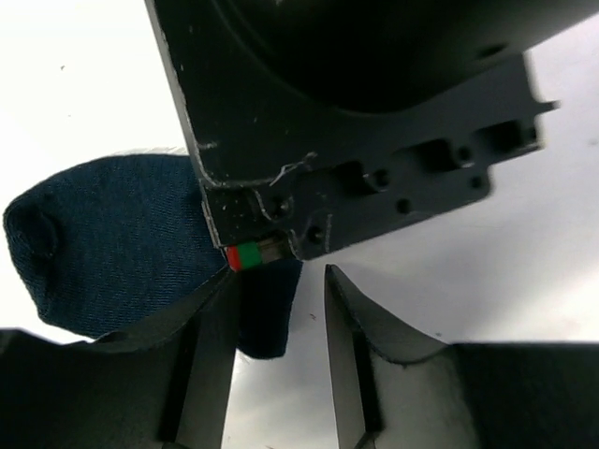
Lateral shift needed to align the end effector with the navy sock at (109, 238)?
About 78mm to the left, I think.
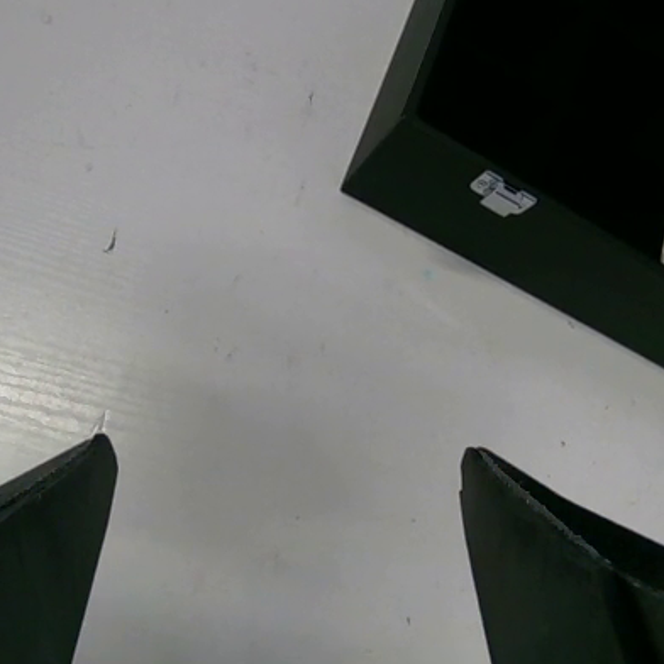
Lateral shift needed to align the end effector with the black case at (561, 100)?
About 149mm to the right, I think.
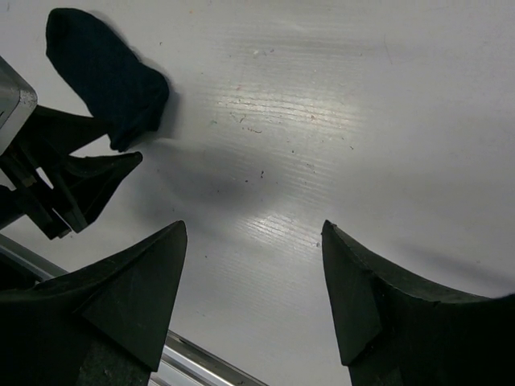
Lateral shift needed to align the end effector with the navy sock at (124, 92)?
About 140mm to the left, I think.
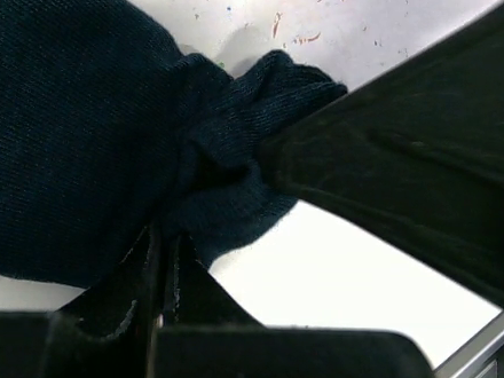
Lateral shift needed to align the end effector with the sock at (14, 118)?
About 40mm to the left, I think.
